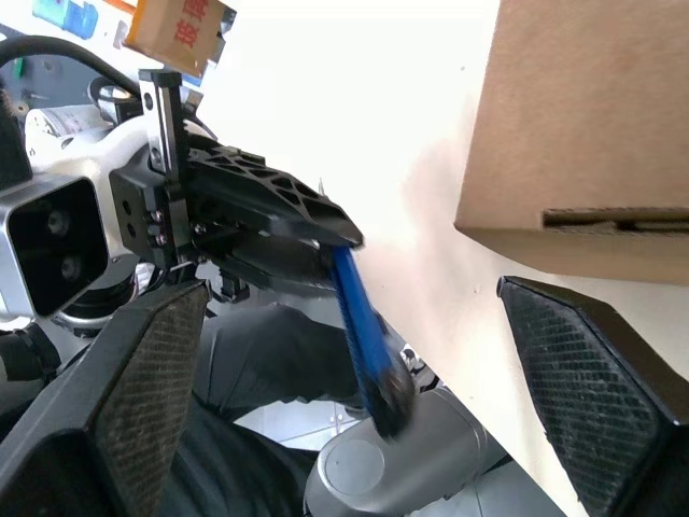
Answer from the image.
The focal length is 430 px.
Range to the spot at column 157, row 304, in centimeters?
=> about 7.5cm
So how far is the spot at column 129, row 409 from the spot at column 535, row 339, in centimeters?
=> about 7.5cm
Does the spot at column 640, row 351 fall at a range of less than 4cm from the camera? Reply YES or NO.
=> NO
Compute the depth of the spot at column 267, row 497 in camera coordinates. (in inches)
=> about 21.6in
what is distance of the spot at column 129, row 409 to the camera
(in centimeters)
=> about 6.1cm
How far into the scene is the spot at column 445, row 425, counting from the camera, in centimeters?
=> about 38.5cm
